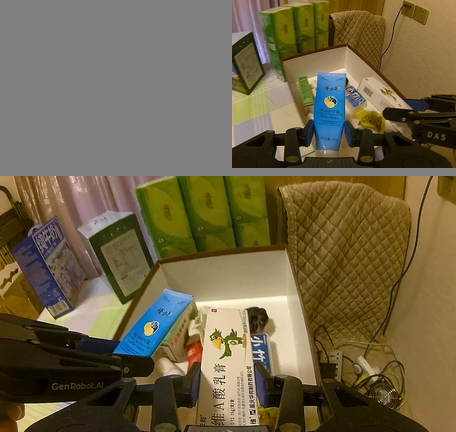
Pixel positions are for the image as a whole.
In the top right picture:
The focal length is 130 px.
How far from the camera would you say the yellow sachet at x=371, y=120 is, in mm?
It's roughly 351 millimetres from the lens.
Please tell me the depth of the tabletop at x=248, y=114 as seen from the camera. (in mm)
I'd estimate 362 millimetres.
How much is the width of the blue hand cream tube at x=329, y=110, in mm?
Maybe 41 millimetres.
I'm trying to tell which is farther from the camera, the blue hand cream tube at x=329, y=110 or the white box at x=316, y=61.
It's the white box.
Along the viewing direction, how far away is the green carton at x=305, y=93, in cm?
It's 35.9 centimetres away.
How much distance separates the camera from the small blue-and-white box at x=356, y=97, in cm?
It's 38.8 centimetres away.
